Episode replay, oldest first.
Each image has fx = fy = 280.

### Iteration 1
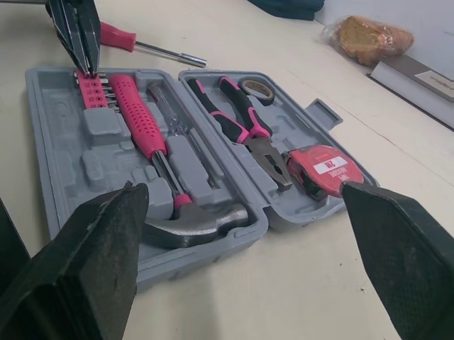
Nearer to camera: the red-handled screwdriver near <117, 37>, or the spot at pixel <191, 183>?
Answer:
The spot at pixel <191, 183>
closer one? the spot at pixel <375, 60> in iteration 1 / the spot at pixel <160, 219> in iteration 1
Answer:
The spot at pixel <160, 219> in iteration 1

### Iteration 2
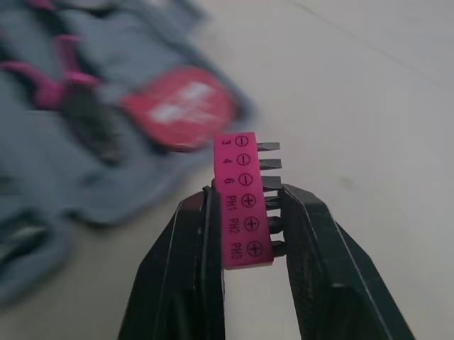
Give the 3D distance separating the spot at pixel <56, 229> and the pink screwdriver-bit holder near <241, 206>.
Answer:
10.6 cm

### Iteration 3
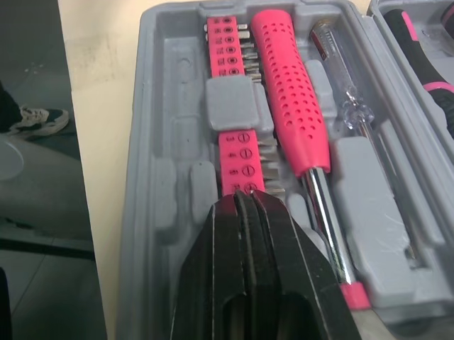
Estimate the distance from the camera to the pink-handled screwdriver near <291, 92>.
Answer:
12.4 cm
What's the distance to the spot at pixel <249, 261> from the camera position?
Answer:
6.1 cm

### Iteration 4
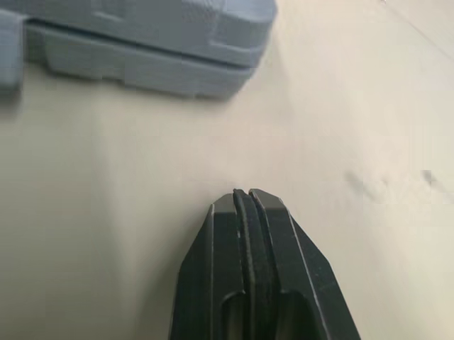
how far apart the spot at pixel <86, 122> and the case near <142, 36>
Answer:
3.4 cm
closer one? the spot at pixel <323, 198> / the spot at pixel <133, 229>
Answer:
The spot at pixel <133, 229>
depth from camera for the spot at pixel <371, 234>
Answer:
12.0 cm
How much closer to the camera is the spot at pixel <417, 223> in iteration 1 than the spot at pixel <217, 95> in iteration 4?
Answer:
4.8 cm
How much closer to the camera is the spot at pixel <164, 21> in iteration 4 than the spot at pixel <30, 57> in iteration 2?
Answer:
10.5 cm
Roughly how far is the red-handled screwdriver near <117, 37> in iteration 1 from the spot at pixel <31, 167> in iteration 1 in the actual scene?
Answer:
20.5 cm
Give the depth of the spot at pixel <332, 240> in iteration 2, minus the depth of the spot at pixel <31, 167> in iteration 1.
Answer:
-11.2 cm
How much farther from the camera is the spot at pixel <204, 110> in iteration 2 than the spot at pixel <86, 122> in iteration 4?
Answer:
8.9 cm
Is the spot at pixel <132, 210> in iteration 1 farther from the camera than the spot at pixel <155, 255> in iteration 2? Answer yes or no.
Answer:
Yes
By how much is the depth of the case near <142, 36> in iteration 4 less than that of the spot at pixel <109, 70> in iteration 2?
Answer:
10.9 cm
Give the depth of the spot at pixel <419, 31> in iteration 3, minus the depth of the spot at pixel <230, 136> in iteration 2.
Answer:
6.0 cm
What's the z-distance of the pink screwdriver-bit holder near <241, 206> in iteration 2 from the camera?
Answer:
9.1 cm
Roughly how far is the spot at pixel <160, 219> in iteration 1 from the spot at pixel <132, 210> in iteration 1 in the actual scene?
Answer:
8.9 cm
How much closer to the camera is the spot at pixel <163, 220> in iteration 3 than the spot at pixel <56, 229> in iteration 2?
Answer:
3.8 cm
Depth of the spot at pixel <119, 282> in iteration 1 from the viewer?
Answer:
6.9 cm
